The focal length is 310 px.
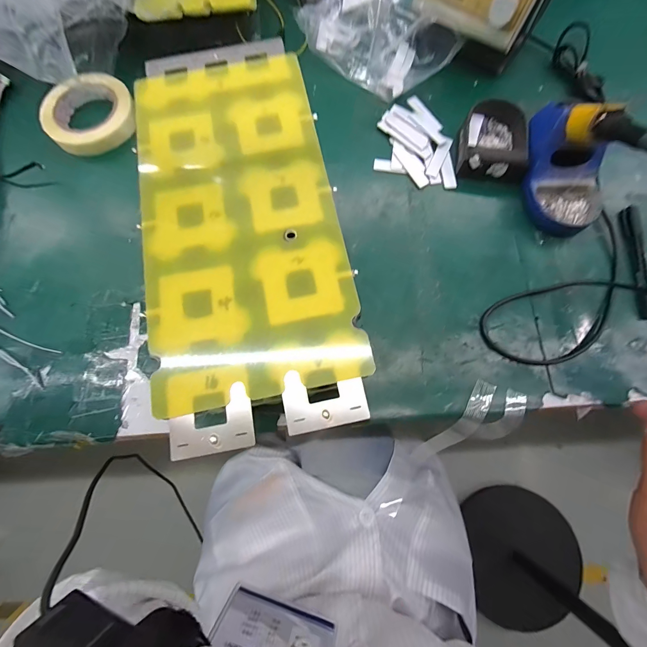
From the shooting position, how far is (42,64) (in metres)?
0.37

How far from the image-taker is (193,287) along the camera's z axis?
209mm

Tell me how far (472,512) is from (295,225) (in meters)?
1.14

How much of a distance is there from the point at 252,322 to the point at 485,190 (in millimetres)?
347

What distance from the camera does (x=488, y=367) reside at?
329 millimetres

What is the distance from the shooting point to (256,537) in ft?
1.34

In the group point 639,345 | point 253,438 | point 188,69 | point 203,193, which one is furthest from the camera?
point 639,345

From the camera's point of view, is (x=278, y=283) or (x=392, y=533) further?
(x=392, y=533)

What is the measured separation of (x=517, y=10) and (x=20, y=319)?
2.205 ft

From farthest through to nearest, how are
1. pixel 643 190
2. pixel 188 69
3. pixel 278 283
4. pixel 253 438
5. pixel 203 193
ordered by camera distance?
1. pixel 643 190
2. pixel 188 69
3. pixel 203 193
4. pixel 278 283
5. pixel 253 438

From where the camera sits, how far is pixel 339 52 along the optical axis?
43.8 centimetres

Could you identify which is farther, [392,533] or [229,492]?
[229,492]

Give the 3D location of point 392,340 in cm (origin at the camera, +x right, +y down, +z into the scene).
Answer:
(7.7, 1.8, 34.1)

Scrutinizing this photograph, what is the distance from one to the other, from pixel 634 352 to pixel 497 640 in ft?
3.44

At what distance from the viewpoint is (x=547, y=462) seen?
98.9 centimetres

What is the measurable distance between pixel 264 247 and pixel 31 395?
32.1 cm

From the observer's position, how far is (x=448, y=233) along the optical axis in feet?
1.22

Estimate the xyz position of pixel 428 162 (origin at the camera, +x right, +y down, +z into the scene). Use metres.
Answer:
(0.135, -0.207, 0.393)

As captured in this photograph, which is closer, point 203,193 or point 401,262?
point 203,193

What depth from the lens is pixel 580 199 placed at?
0.37 metres

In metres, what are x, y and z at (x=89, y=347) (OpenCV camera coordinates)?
(-0.262, 0.026, 0.343)

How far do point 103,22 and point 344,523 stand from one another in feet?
2.28

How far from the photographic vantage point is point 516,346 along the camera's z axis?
0.33 m
